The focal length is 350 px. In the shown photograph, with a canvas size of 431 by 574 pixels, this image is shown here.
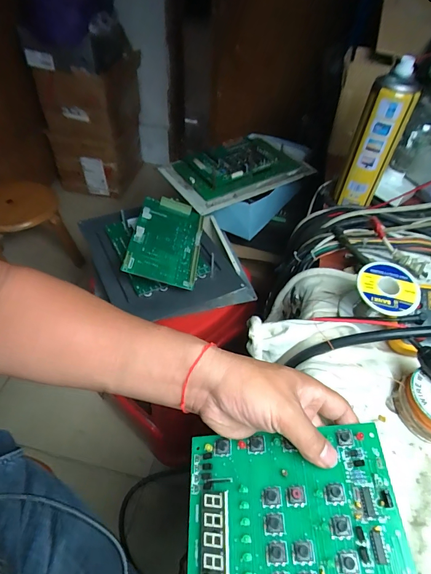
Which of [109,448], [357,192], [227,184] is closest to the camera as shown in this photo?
[357,192]

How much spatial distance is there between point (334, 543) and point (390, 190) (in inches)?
21.76

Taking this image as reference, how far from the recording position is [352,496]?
26.0cm

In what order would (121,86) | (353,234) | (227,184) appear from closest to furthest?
(353,234)
(227,184)
(121,86)

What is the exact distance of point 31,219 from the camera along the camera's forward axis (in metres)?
1.150

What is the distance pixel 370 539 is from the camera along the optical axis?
24.1 cm

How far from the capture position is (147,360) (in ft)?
0.947

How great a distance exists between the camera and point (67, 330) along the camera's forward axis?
29.1 cm

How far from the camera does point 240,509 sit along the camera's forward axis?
0.273 meters

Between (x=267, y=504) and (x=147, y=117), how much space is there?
1.742 m

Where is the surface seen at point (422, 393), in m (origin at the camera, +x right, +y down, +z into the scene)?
(0.194, 0.100, 0.318)

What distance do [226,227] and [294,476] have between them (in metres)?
0.579

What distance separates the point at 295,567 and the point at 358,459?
0.294 ft

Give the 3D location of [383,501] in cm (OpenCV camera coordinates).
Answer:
(12.5, 16.0, 25.2)

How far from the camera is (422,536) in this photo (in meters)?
0.256

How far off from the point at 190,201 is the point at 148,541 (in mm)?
746

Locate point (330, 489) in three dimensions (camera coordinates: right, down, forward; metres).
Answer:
(0.090, 0.158, 0.266)

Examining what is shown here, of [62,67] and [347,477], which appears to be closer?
[347,477]

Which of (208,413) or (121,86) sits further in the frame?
(121,86)

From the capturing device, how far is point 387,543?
9.38 inches

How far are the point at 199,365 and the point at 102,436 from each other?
2.597ft

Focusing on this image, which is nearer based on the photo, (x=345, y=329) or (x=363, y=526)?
(x=363, y=526)

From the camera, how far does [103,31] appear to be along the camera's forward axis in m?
1.114
